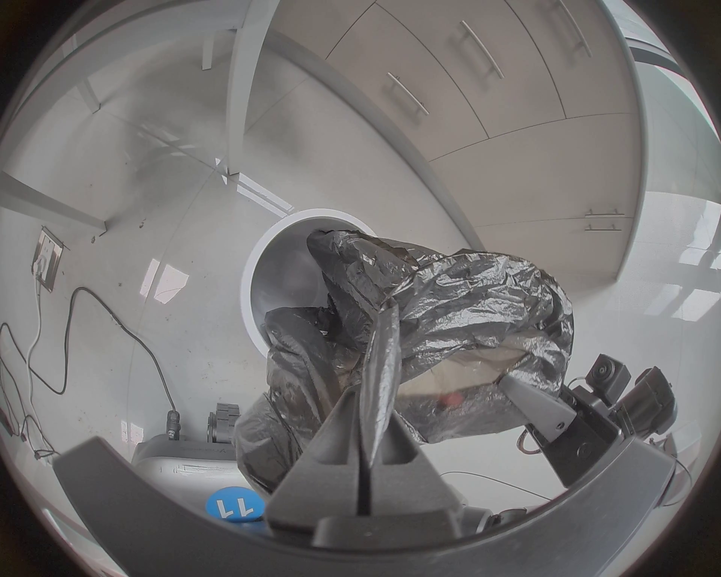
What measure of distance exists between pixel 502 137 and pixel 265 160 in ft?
2.039

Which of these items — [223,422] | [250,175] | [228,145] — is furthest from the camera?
[250,175]

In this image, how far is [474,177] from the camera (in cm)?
53.9

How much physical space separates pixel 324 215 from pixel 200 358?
0.416 meters

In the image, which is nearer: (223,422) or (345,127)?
(223,422)

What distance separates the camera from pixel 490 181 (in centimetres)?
51.6

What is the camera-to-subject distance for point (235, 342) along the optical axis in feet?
1.288

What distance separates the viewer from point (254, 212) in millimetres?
398

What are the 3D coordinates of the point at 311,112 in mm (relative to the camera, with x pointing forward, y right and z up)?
(438, -143, 517)

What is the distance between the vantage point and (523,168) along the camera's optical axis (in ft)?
1.339

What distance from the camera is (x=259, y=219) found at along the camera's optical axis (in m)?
0.406

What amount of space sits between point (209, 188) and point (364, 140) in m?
0.490

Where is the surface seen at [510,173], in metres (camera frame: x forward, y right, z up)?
(0.451, 0.463, 0.354)

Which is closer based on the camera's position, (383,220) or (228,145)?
(228,145)

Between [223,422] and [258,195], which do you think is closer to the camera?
[223,422]

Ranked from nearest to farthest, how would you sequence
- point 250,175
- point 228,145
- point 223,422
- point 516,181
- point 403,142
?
1. point 228,145
2. point 223,422
3. point 250,175
4. point 516,181
5. point 403,142

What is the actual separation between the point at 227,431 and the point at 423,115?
0.892 meters

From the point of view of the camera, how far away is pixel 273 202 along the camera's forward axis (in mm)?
421

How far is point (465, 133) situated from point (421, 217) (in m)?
0.356

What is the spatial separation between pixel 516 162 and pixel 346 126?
532 millimetres

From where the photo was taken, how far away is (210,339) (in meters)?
0.358

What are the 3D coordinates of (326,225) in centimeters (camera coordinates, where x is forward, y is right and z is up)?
(26.3, -4.8, 8.8)

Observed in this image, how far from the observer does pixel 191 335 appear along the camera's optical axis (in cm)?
33.4
